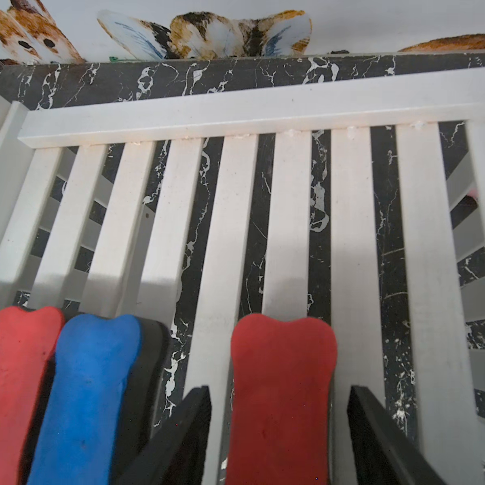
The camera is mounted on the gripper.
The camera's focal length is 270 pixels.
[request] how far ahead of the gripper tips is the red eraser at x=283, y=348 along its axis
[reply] 0.008 m
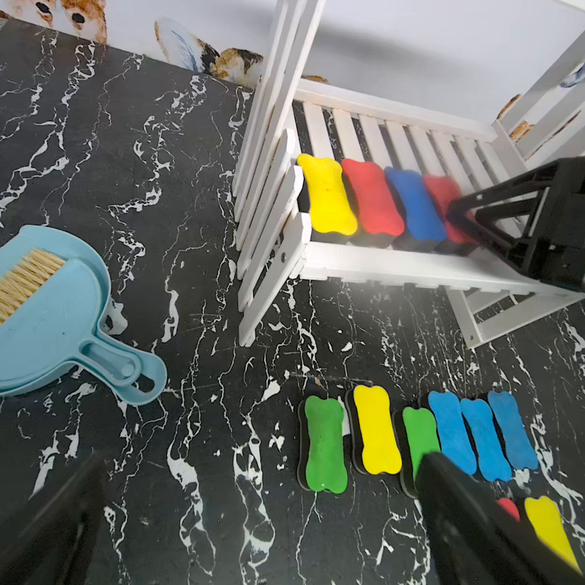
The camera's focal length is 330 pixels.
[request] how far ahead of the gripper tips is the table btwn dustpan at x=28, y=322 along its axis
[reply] 0.165 m
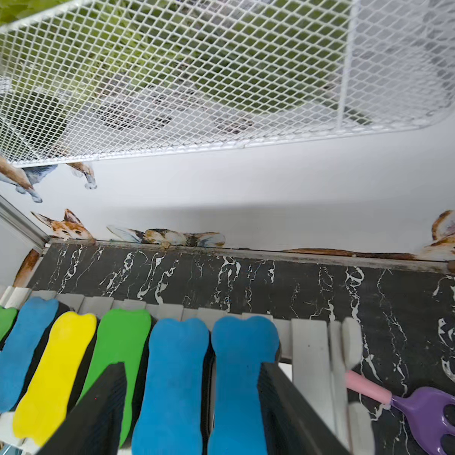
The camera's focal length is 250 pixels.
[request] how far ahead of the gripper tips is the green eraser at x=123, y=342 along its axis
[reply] 0.054 m
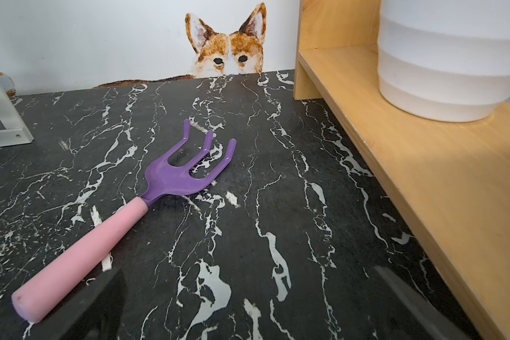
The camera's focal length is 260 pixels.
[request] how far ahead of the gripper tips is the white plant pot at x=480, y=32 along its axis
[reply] 0.108 m
